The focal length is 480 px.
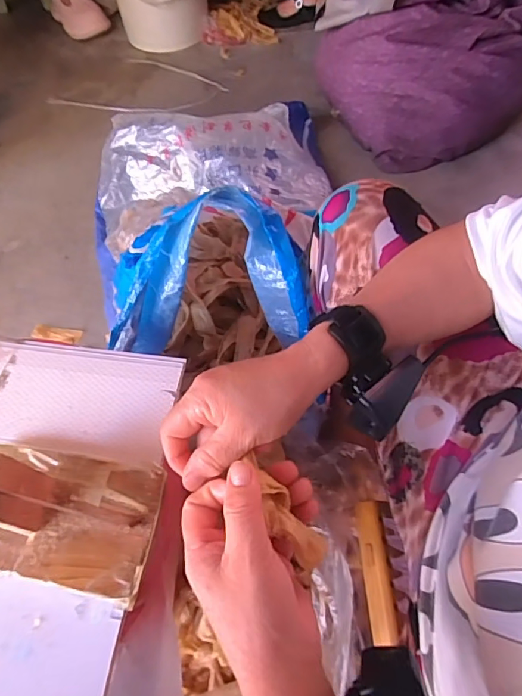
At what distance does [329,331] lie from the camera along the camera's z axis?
1.106 ft

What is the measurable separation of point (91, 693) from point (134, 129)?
3.074ft

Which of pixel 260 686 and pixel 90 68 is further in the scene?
pixel 90 68

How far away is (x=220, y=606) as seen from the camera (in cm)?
27.1

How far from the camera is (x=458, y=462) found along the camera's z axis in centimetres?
44.4

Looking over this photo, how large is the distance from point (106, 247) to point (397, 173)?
2.113ft

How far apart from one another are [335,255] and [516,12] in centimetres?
95.4

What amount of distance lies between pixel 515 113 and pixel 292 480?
1.10 m

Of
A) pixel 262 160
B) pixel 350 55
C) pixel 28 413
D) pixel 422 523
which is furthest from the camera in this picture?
pixel 350 55

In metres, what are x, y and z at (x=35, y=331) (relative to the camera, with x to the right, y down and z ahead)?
(-0.412, -0.032, 0.855)

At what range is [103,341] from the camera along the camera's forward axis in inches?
33.77

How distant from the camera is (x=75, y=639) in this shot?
337 millimetres

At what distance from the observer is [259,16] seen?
131.2 centimetres

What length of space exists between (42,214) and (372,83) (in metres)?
0.78

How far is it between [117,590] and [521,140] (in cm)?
122.1

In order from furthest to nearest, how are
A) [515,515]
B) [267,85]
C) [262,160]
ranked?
[267,85] → [262,160] → [515,515]

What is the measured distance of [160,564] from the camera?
1.281ft

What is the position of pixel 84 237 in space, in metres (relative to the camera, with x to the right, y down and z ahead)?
(-0.374, -0.235, 0.977)

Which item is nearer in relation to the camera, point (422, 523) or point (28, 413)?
point (28, 413)

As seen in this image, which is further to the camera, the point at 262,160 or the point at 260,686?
the point at 262,160

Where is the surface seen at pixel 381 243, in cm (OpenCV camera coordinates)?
(10.9, -9.7, 43.1)

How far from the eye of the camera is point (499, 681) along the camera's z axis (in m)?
0.29

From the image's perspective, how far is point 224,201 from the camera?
1.511ft
